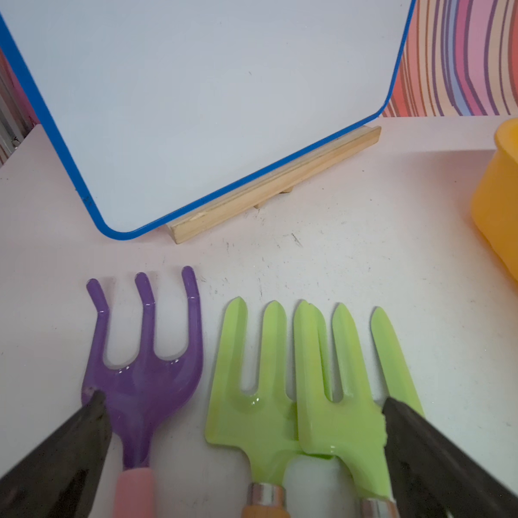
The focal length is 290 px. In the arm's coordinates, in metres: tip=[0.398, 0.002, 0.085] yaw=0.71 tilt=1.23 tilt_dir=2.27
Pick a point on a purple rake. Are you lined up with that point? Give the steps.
Purple rake: pixel (143, 385)
Going straight down, the gripper lands at: (242, 466)
Error right in the image ~ -0.058 m
Error up in the image ~ 0.037 m
Image right, in the arm's axes = (cos(yaw), sin(yaw)) = (cos(0.71), sin(0.71)) = (0.758, 0.652)
Image up, in the arm's axes = (-sin(yaw), cos(yaw)) = (-0.652, 0.758)
Move = error right * image right + error up * image up = -0.058 * (0.758, 0.652) + 0.037 * (-0.652, 0.758) = (-0.068, -0.010) m
New position = tip + move = (0.398, 0.002) + (-0.068, -0.010) = (0.330, -0.008) m
Length of the move = sqrt((-0.068)**2 + (-0.010)**2) = 0.069 m
Lined up (within 0.02 m)? 0.069 >= 0.02, so no
